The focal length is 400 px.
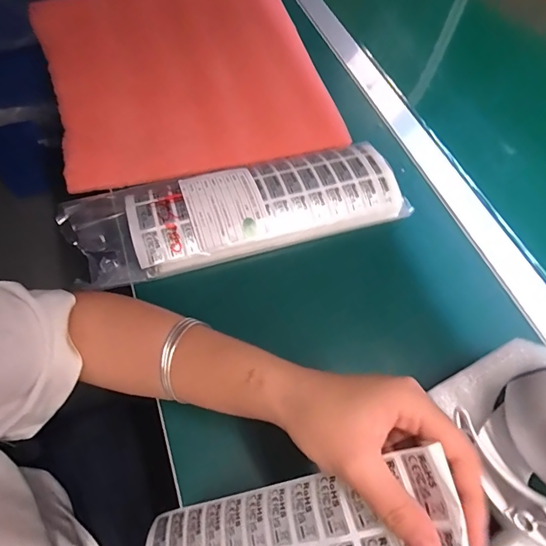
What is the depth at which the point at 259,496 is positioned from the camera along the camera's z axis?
26.4 cm

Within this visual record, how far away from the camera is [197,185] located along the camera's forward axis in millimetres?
419

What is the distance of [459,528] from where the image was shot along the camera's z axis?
0.19m

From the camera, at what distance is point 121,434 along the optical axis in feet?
1.76

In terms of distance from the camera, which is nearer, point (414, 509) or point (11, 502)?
point (414, 509)

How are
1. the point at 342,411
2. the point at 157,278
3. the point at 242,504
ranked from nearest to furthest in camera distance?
the point at 342,411 → the point at 242,504 → the point at 157,278

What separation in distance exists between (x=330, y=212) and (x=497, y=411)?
0.23 meters

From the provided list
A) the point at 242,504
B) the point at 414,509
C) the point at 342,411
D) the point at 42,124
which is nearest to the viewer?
the point at 414,509

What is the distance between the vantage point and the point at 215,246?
39.3 centimetres

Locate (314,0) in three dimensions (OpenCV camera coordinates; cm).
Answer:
(8.3, -54.9, 81.2)

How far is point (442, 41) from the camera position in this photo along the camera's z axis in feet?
3.46

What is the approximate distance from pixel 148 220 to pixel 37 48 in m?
0.86

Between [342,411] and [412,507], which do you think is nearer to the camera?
[412,507]

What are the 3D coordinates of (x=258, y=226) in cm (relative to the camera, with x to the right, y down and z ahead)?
(-1.5, -4.6, 40.6)

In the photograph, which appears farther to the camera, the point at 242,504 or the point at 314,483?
the point at 242,504

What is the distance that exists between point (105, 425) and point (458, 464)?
47.2cm

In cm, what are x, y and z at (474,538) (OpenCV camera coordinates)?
(9.7, 12.7, 19.3)

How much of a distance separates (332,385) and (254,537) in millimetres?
111

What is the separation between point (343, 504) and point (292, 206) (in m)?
0.28

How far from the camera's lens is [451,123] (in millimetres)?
1202

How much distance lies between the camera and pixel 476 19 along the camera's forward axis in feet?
3.23

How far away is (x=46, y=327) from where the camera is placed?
0.926 ft

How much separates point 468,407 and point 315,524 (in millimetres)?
151
